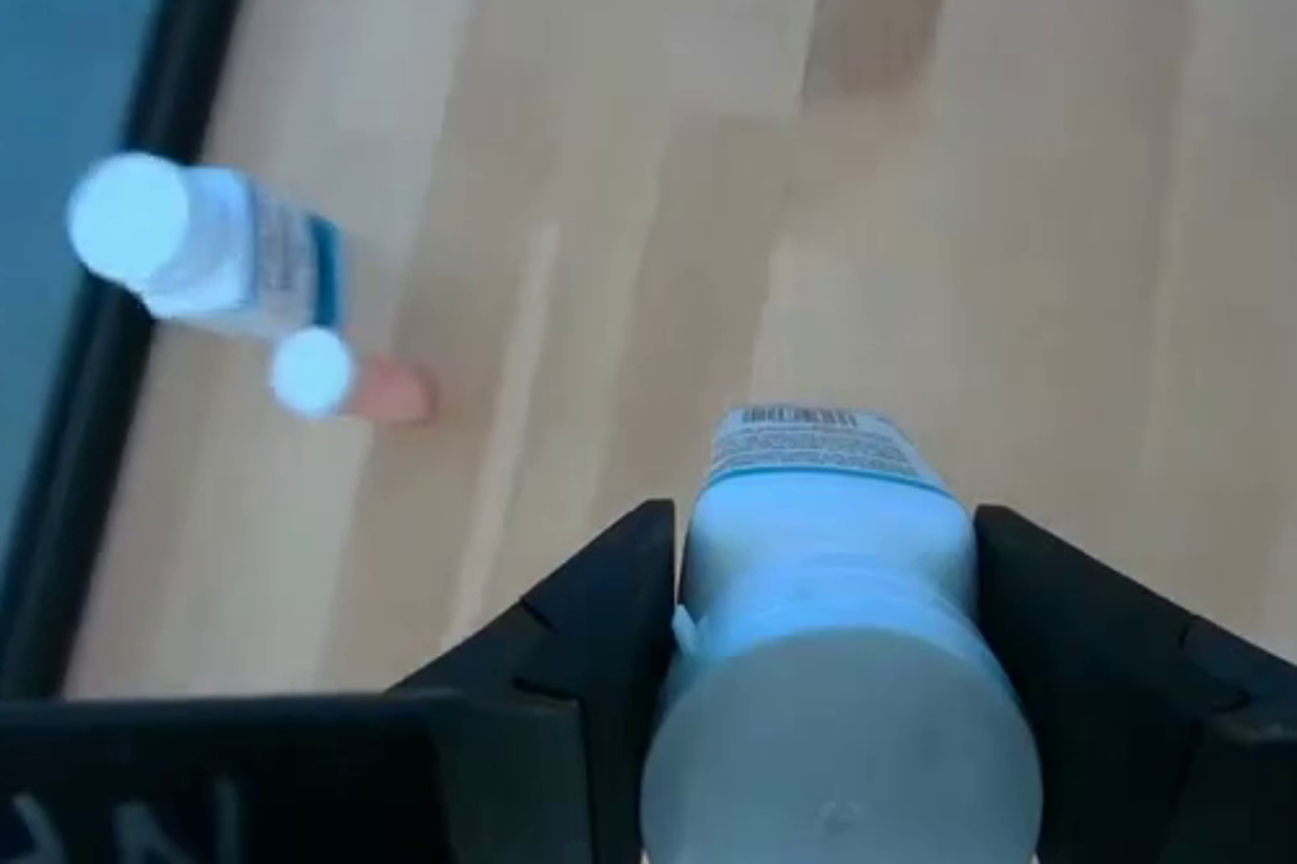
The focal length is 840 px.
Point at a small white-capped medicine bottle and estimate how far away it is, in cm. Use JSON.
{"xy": [224, 255], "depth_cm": 26.4}
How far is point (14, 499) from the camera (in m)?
0.316
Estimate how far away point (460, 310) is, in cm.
32.5
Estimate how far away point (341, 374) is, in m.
0.261
